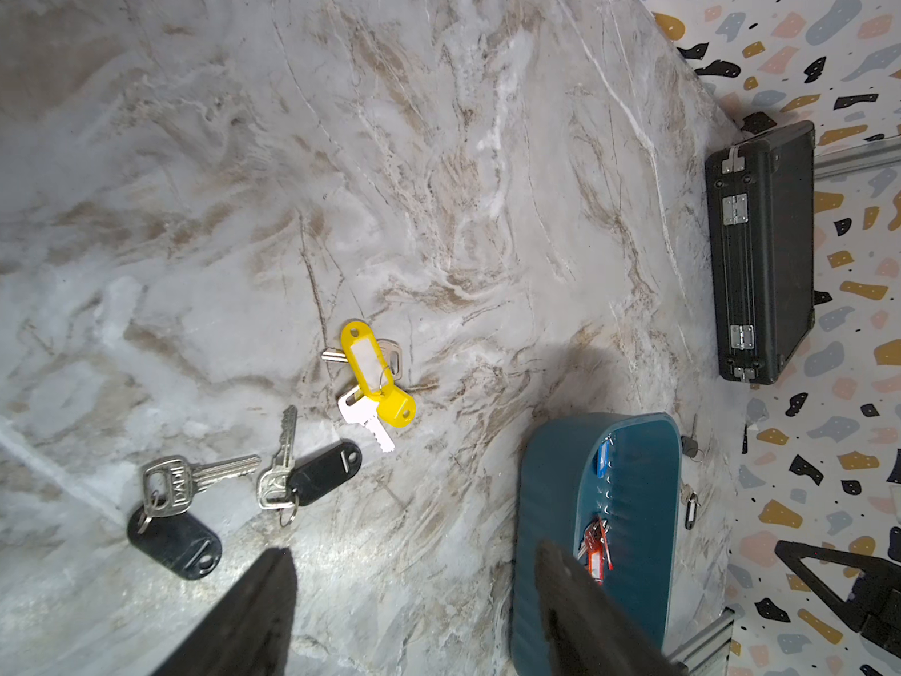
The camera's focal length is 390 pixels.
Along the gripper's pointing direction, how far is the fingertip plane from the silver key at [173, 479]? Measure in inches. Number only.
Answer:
3.1
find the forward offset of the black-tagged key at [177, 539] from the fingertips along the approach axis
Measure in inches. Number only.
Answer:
2.6
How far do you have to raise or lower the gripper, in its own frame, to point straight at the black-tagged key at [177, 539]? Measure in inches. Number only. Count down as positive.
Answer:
+3.0
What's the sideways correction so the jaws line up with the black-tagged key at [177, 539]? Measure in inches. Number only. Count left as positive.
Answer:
+4.6
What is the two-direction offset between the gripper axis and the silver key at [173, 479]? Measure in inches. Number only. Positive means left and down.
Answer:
[+4.7, +2.0]
